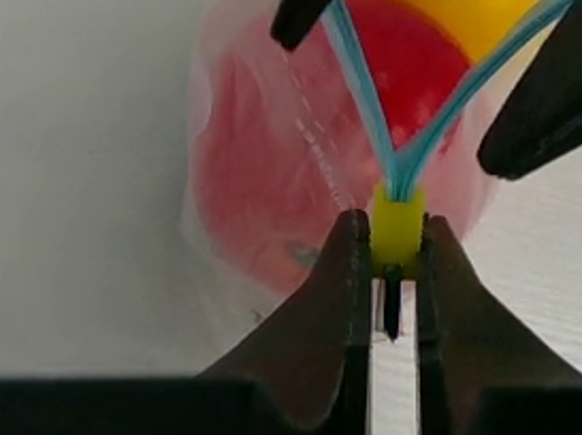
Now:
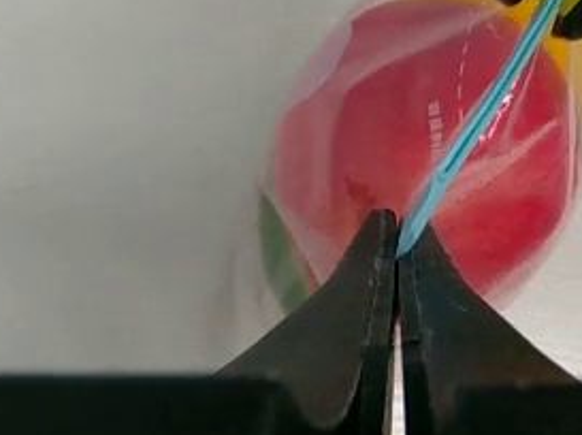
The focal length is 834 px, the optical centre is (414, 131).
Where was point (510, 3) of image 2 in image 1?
moved
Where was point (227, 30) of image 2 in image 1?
hidden
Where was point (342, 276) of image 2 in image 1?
on the gripper
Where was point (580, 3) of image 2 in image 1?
moved
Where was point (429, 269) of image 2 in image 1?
on the gripper
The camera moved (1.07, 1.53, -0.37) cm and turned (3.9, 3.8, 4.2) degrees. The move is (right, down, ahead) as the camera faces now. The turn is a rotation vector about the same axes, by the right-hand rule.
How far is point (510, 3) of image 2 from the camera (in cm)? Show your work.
Match in image 1: it moved, so can't triangulate
Depth ~ 15.7 cm
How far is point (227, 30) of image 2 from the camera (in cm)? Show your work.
Match in image 1: hidden, so can't triangulate
Depth ~ 33.4 cm
